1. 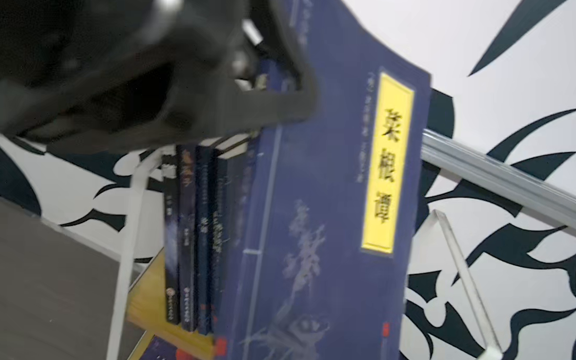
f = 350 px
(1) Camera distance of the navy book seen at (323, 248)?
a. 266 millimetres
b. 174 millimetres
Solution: b.
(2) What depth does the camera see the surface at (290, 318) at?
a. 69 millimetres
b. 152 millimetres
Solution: b.
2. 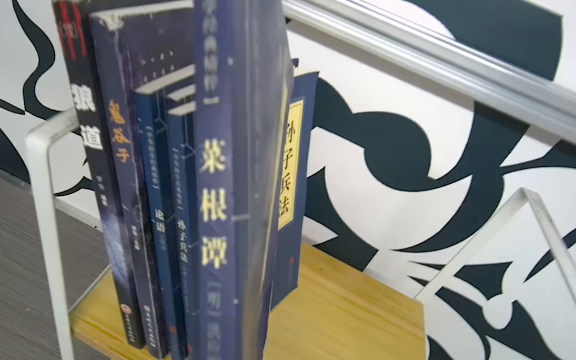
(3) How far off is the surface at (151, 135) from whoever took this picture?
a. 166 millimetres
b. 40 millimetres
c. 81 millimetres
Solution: a.
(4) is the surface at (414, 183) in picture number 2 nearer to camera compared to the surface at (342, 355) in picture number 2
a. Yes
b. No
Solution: b.
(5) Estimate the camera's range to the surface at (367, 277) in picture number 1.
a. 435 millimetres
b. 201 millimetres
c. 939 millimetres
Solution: b.
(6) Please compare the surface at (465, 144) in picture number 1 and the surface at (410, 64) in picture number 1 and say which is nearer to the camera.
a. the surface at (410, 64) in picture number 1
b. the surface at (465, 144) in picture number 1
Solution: a.
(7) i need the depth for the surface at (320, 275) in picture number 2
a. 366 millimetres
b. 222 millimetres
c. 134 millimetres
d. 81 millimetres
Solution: a.
